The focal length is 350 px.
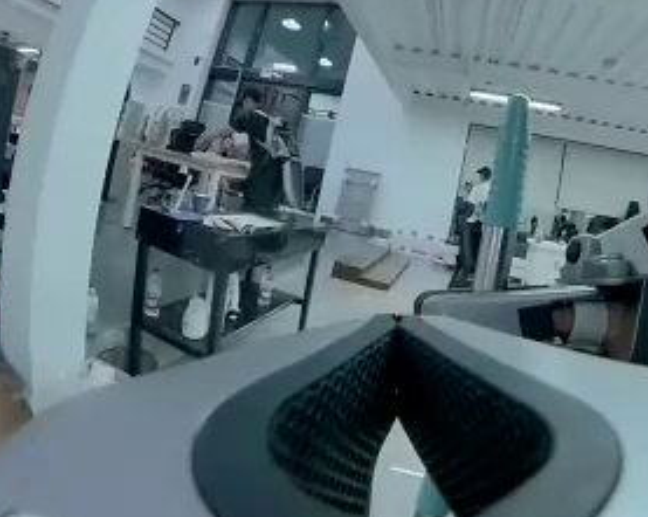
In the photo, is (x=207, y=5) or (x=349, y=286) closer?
(x=349, y=286)

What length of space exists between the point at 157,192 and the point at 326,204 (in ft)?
8.673

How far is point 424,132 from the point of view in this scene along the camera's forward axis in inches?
206.33

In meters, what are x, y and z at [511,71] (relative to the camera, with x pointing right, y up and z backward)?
(2.205, 2.136, -3.364)

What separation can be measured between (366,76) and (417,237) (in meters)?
2.913

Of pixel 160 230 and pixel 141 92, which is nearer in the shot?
pixel 160 230

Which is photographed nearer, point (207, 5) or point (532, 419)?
point (532, 419)

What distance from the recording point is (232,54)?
6196 mm

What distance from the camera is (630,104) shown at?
2978 millimetres

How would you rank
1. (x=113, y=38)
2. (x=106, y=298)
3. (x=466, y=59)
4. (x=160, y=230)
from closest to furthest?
(x=113, y=38), (x=160, y=230), (x=106, y=298), (x=466, y=59)

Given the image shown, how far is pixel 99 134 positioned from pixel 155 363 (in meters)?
0.947

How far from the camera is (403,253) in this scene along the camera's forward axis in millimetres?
5860

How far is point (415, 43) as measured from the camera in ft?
11.083

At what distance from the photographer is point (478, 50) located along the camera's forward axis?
122.84 inches

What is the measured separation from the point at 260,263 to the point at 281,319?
1023mm

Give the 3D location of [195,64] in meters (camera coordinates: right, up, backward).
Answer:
(-2.767, 3.731, -6.357)

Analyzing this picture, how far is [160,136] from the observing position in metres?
6.660

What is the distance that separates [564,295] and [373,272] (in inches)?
168.46

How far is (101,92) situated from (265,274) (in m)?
1.322

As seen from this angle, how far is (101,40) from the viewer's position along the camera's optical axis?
2.783ft

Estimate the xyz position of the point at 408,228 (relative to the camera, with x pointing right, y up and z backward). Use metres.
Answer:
(1.335, 0.455, -5.576)

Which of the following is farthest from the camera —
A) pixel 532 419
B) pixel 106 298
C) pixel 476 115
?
pixel 476 115

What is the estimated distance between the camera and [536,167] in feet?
15.216
